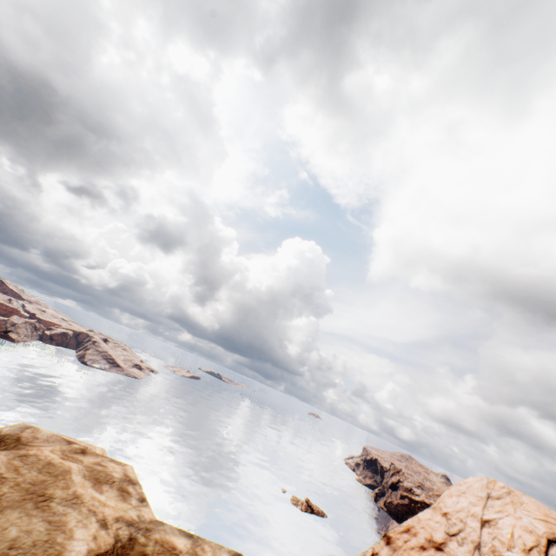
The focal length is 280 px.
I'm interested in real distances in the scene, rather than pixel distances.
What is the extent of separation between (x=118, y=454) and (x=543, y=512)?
7679 centimetres

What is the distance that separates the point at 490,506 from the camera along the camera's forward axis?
4378cm

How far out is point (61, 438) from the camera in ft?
13.6

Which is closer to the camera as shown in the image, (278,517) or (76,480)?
(76,480)

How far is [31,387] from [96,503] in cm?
10656

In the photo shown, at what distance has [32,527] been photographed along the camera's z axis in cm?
242

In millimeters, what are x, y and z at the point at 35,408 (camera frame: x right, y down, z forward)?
(-59612, 32099, 68250)

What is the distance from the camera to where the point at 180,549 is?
2.72 metres

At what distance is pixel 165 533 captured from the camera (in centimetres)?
284

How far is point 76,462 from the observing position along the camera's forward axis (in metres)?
3.49

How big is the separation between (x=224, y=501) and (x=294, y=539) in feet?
55.1

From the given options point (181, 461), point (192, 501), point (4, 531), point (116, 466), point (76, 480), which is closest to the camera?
point (4, 531)

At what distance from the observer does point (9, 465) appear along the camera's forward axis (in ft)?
10.0

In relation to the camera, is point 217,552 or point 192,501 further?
point 192,501

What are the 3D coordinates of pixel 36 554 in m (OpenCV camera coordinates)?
(-1.91, 2.20, 2.21)

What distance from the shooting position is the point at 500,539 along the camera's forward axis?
126 feet

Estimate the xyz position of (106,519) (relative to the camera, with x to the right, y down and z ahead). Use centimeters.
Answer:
(-169, 239, 275)

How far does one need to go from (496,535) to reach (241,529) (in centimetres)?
4322

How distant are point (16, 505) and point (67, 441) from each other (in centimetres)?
164

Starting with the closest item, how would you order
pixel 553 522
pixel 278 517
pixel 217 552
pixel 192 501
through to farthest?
pixel 217 552 → pixel 553 522 → pixel 192 501 → pixel 278 517

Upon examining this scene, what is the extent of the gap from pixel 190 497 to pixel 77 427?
33183mm

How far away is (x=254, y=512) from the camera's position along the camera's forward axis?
62.8m

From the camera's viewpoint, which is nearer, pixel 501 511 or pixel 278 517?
pixel 501 511
